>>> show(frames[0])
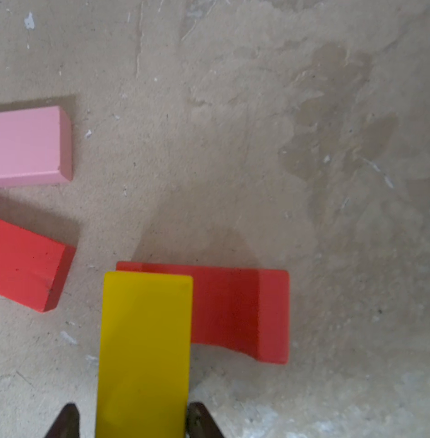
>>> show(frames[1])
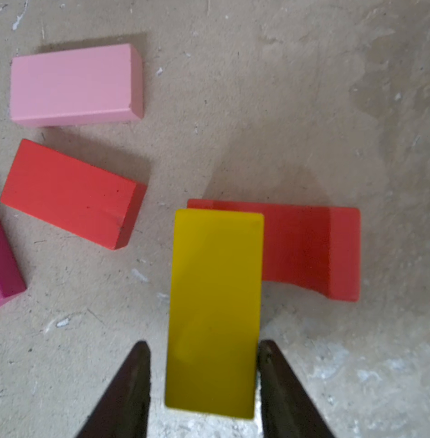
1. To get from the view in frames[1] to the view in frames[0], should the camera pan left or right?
Right
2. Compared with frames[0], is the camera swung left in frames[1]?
Yes
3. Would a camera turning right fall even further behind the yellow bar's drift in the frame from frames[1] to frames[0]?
Yes
